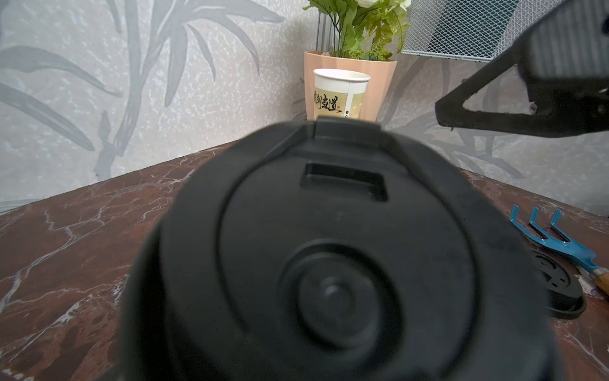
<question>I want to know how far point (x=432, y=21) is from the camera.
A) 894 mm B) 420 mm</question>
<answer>B</answer>
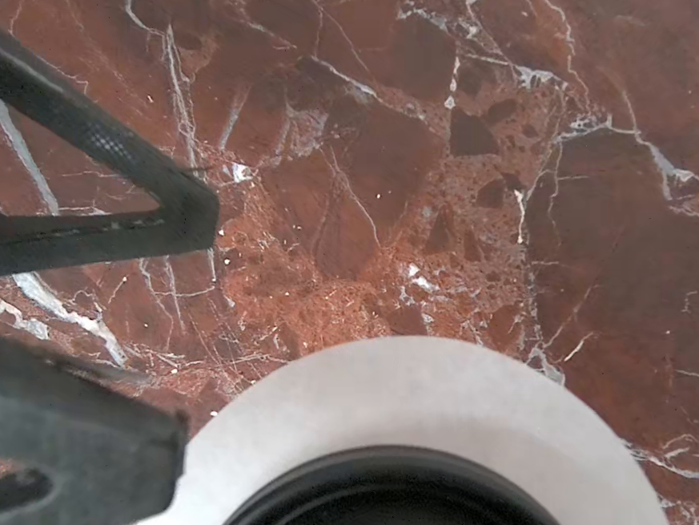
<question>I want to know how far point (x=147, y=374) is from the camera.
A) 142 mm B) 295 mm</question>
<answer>B</answer>
